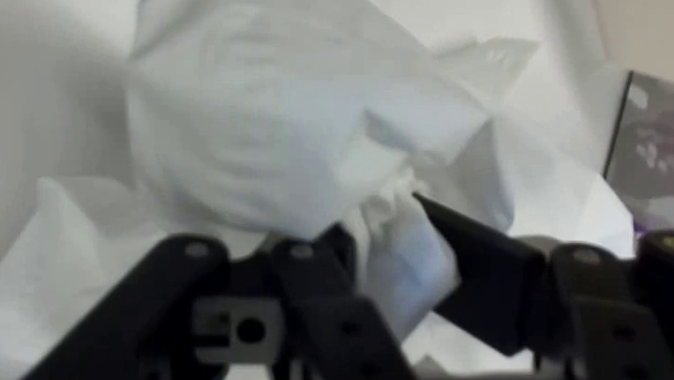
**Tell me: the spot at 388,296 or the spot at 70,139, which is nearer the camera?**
spot at 388,296

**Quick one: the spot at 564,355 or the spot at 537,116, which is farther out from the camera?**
spot at 537,116

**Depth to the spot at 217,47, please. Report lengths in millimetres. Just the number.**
141

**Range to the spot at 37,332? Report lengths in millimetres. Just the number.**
235

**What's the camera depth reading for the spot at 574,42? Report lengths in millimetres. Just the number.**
323

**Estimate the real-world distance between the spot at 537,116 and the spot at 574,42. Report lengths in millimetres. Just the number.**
36

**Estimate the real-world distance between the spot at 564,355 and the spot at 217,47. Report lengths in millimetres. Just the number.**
86

